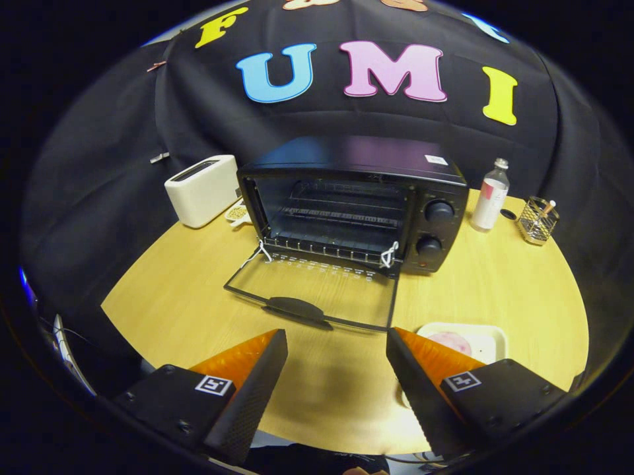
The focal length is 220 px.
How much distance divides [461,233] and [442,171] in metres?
0.260

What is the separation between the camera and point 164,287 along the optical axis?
0.394 metres

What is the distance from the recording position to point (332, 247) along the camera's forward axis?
340 millimetres

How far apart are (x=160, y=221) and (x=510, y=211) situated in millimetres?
1424

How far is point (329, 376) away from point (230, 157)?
0.628m

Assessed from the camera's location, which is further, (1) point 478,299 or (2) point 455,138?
(2) point 455,138

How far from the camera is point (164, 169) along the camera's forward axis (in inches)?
31.75

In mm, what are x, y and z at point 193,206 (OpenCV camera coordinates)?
(-321, -96, 494)

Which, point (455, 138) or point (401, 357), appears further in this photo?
point (455, 138)

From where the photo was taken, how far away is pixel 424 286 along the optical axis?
322 millimetres

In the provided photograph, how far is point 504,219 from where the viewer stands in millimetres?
435

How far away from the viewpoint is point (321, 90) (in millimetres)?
591

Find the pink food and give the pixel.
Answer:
(452, 344)

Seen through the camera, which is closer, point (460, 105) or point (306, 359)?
point (306, 359)

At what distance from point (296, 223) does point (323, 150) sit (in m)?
0.182

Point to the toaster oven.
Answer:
(361, 204)

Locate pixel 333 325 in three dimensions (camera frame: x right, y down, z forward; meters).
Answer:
(0.023, 0.147, 0.291)

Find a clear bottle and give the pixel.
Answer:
(491,196)

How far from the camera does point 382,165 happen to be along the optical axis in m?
0.260

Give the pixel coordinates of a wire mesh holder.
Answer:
[537, 221]

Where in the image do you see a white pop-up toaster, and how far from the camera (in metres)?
(202,190), 0.495 metres

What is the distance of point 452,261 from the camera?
355 mm

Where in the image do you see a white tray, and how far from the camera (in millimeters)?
[486, 340], 210 millimeters
